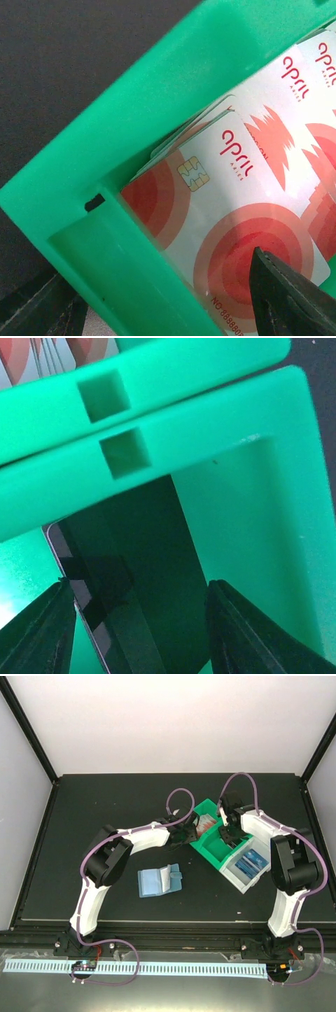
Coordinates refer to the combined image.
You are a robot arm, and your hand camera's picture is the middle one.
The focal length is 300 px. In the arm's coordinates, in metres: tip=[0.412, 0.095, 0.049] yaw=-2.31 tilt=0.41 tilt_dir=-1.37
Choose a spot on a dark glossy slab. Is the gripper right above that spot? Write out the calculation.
Dark glossy slab: pixel (114, 614)
Going straight down, the gripper lands at: (127, 569)
Error right in the image ≈ -0.006 m
Error up in the image ≈ -0.017 m
Image right, in the arm's axes = (cos(yaw), sin(yaw)) = (cos(-2.31), sin(-2.31)) = (-0.674, -0.739)
Image up, in the arm's axes = (-sin(yaw), cos(yaw)) = (0.739, -0.674)
Move = error right × image right + error up × image up = -0.006 × (-0.674, -0.739) + (-0.017) × (0.739, -0.674) = (-0.009, 0.016) m
Goal = tip + move = (0.412, 0.095) + (-0.009, 0.016) = (0.403, 0.111) m
Length of the move = √((-0.009)² + 0.016²) = 0.018 m
Lined up (within 0.02 m)? 0.018 < 0.02, so yes
